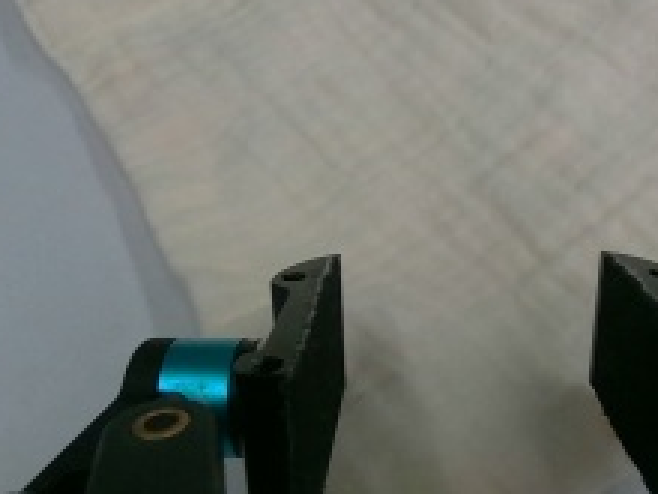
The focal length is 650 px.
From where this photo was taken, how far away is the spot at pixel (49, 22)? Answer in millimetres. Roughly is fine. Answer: 190 millimetres.
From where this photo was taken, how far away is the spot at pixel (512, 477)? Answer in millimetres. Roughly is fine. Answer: 106 millimetres.
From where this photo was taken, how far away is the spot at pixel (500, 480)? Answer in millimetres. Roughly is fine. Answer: 106 millimetres.
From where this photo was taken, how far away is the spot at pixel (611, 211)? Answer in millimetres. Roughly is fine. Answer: 130 millimetres.
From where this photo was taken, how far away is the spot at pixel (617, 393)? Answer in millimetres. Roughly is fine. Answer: 93 millimetres.
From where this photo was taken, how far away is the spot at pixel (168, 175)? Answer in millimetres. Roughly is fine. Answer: 154 millimetres.
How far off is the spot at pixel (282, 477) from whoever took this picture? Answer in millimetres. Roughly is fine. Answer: 71 millimetres.
